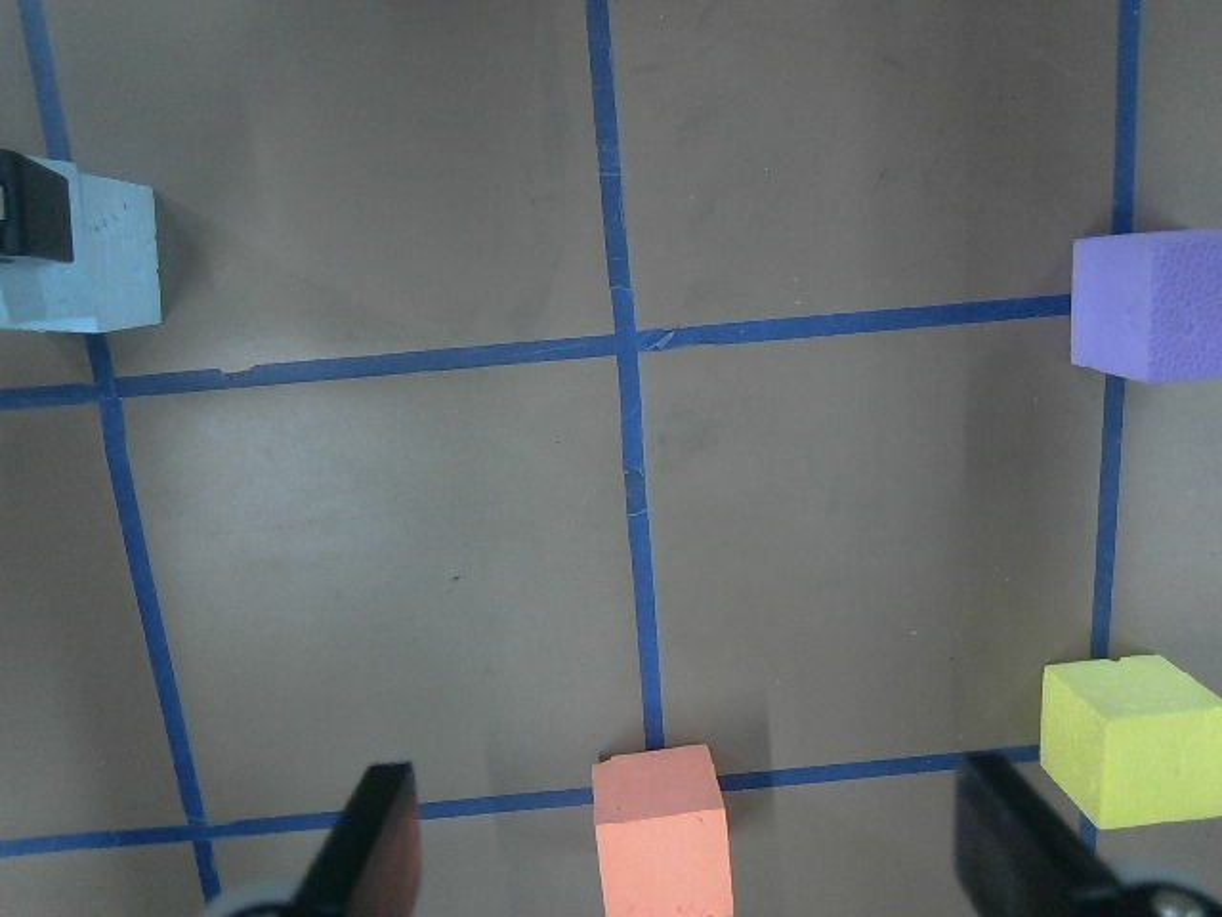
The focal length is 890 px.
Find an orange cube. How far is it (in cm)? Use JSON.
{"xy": [661, 822], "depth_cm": 41.1}
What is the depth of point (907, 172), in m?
0.402
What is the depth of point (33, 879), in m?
0.470
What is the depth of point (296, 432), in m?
0.420
